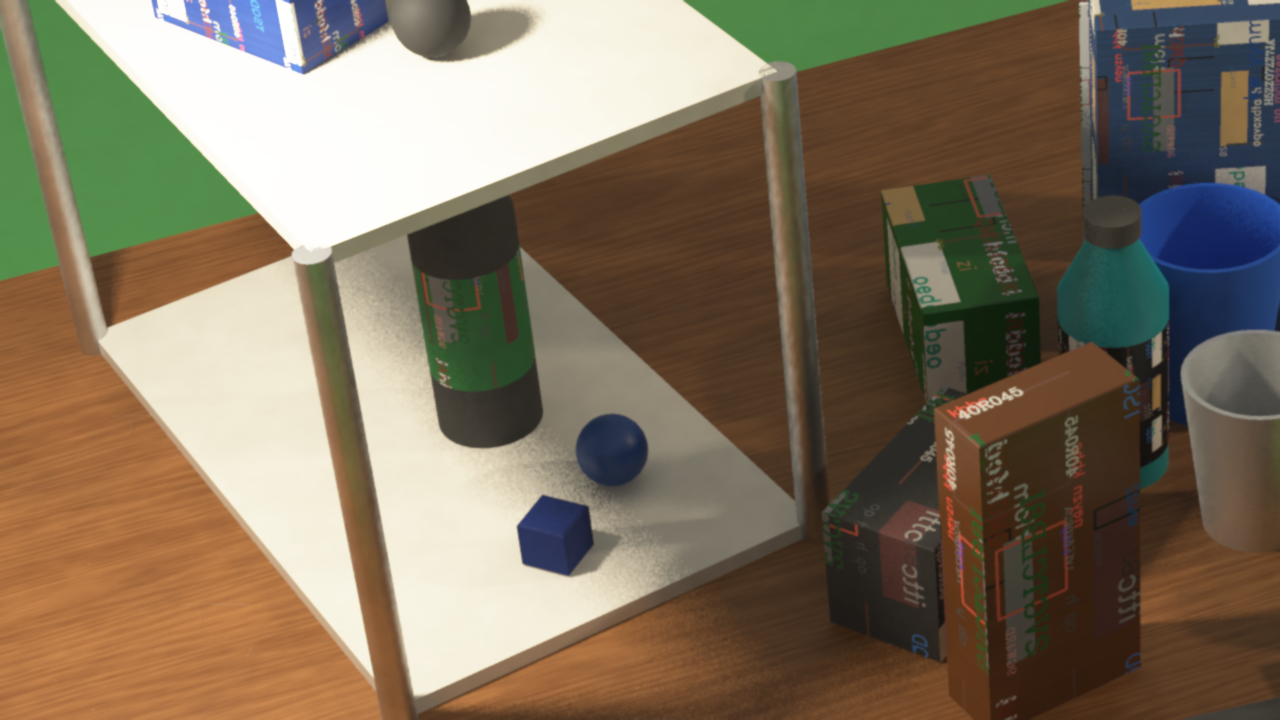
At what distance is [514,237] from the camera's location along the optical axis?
170.7cm

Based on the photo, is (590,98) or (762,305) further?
(762,305)

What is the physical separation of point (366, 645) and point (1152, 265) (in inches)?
17.88

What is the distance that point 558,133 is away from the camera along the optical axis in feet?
4.91

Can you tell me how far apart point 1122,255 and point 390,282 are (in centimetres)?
49.3

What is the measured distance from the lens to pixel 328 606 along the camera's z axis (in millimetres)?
1664

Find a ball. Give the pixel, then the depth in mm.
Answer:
[611,450], 1698 mm

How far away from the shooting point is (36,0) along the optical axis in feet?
12.39

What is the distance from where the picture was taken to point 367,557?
152.5cm

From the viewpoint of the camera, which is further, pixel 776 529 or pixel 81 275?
pixel 81 275

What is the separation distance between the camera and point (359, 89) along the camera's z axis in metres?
1.55

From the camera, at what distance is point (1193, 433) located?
63.68 inches

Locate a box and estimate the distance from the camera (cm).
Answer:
(959, 284), 174.8 cm

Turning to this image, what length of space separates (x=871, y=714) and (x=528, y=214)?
51.9cm

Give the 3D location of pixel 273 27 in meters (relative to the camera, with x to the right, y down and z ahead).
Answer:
(-0.182, -0.165, 1.559)

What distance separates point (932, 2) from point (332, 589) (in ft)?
6.64

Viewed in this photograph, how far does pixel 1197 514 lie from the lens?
1672mm

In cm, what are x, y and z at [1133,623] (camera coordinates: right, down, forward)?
(24.5, 13.1, 155.9)

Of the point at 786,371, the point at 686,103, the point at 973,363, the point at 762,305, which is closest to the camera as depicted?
the point at 686,103
